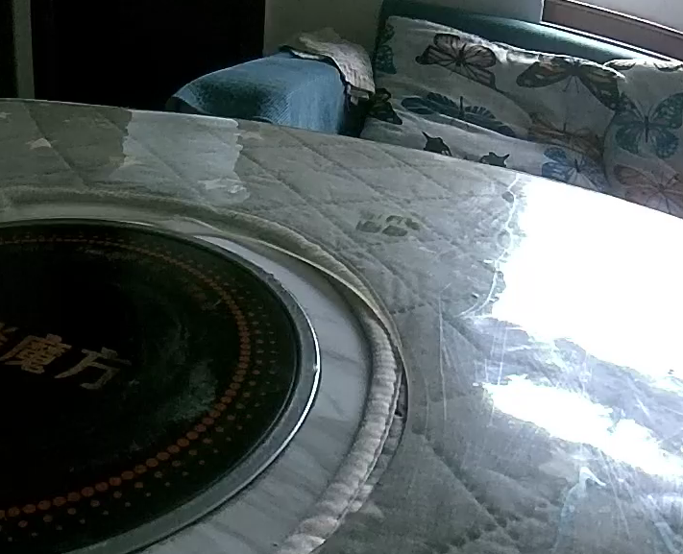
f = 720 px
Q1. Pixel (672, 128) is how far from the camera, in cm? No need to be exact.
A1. 151cm

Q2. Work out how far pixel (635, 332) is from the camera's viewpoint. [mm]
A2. 296mm

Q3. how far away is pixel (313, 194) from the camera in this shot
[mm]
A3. 391mm

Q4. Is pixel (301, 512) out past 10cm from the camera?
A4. yes

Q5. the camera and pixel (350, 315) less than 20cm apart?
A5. no

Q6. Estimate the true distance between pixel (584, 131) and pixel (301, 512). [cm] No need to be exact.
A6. 156cm

